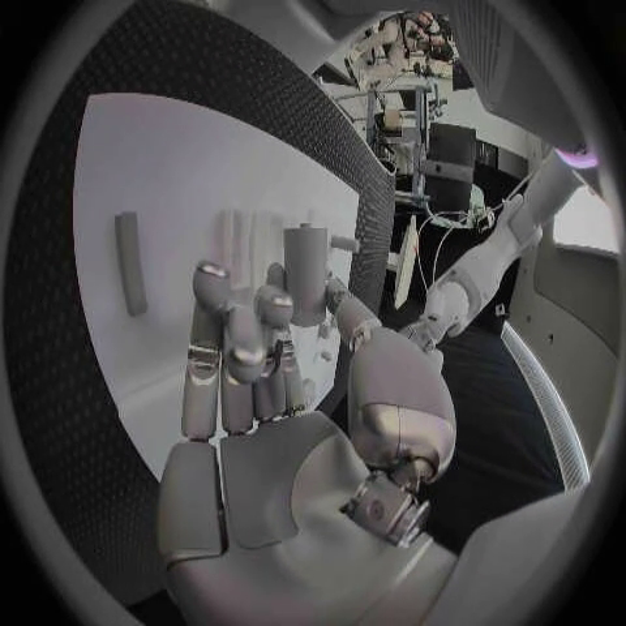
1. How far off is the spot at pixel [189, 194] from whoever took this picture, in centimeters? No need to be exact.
10cm
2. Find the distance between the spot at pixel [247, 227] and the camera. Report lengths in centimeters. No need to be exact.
15cm
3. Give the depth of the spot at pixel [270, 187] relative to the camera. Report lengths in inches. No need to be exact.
6in
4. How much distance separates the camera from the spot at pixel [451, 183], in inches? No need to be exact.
30in
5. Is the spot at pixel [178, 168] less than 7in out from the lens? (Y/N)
Y
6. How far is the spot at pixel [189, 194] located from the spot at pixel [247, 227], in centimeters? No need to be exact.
6cm
